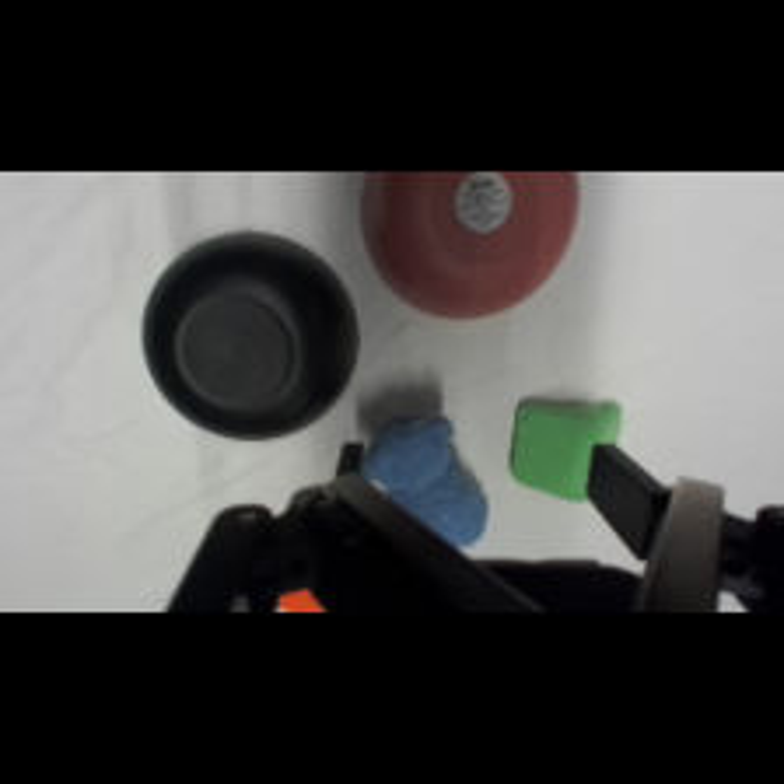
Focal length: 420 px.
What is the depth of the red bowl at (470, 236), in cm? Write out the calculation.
Real size ≈ 15.9 cm
Opposite edges: (369, 245), (565, 245)
Size in the image = 565 - 369 = 196 px
Distance = focal length × real size / size in the image = 420 × 15.9 / 196 = 34.1 cm
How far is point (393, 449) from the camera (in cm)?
31.8
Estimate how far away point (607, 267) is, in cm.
36.8
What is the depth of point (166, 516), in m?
0.397
